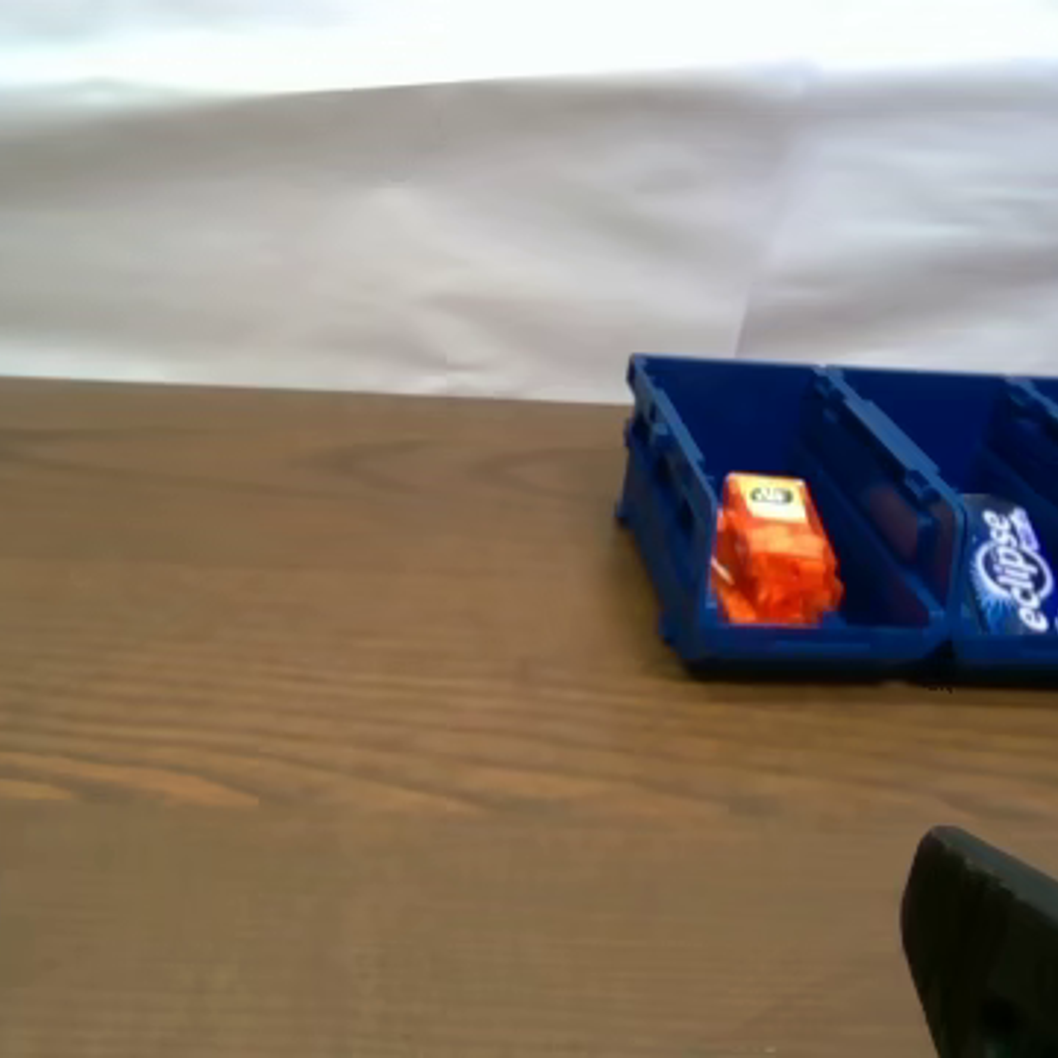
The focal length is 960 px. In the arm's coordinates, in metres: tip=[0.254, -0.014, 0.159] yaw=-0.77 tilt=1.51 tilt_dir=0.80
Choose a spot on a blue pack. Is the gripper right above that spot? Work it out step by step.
Blue pack: pixel (1012, 574)
Going straight down, the gripper lands: below the image
Offset right in the image: about 0.239 m
Offset up in the image: about 0.288 m
Image right, in the arm's axes = (cos(yaw), sin(yaw)) = (cos(-0.77), sin(-0.77)) = (0.718, -0.696)
Image up, in the arm's axes = (-sin(yaw), cos(yaw)) = (0.696, 0.718)
Move = offset right * image right + offset up * image up = 0.239 * (0.718, -0.696) + 0.288 * (0.696, 0.718) = (0.372, 0.040) m
Target = tip + move = (0.254, -0.014) + (0.372, 0.040) = (0.626, 0.026) m
Length of the move = sqrt(0.372^2 + 0.040^2) = 0.374 m
Lined up (within 0.02 m)? 0.374 >= 0.02, so no
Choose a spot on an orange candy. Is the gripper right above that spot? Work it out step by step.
Orange candy: pixel (777, 562)
Going straight down, the gripper lands: below the image
Offset right in the image: about 0.136 m
Offset up in the image: about 0.278 m
Image right, in the arm's axes = (cos(yaw), sin(yaw)) = (cos(-0.77), sin(-0.77)) = (0.718, -0.696)
Image up, in the arm's axes = (-sin(yaw), cos(yaw)) = (0.696, 0.718)
Move = offset right * image right + offset up * image up = 0.136 * (0.718, -0.696) + 0.278 * (0.696, 0.718) = (0.291, 0.105) m
Target = tip + move = (0.254, -0.014) + (0.291, 0.105) = (0.545, 0.091) m
Length of the move = sqrt(0.291^2 + 0.105^2) = 0.309 m
Lined up (within 0.02 m)? 0.309 >= 0.02, so no
